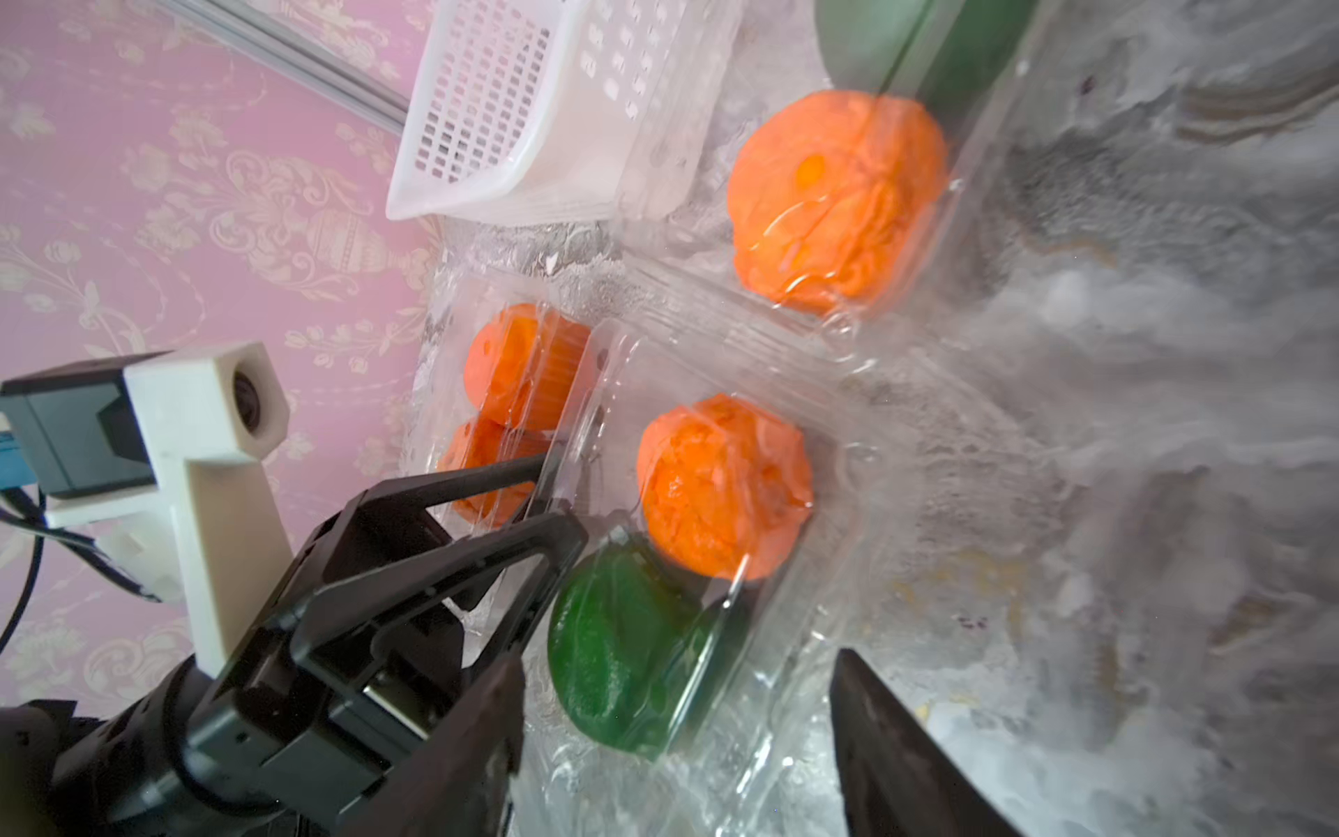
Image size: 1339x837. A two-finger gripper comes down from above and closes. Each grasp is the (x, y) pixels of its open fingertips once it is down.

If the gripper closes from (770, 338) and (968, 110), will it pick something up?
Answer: Yes

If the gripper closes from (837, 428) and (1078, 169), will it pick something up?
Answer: No

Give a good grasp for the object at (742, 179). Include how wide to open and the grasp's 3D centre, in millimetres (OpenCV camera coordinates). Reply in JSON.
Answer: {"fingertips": [[761, 325], [963, 108]], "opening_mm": 83, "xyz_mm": [60, -56, 156]}

